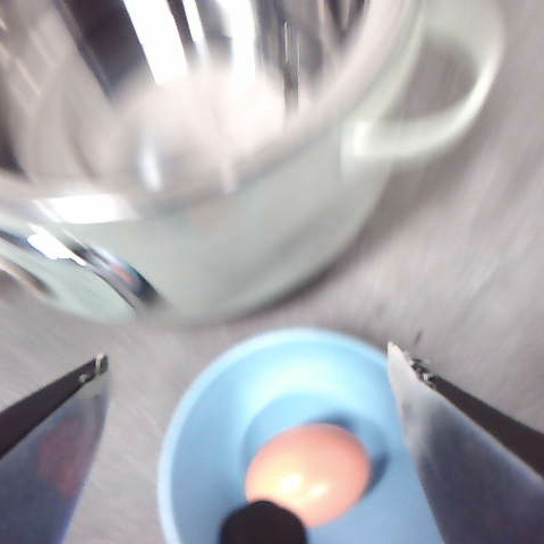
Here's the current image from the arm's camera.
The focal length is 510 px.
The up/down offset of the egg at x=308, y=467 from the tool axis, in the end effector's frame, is 9 cm down.
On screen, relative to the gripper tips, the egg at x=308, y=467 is lower.
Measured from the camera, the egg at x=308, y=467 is 23 cm away.
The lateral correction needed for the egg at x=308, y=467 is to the right.
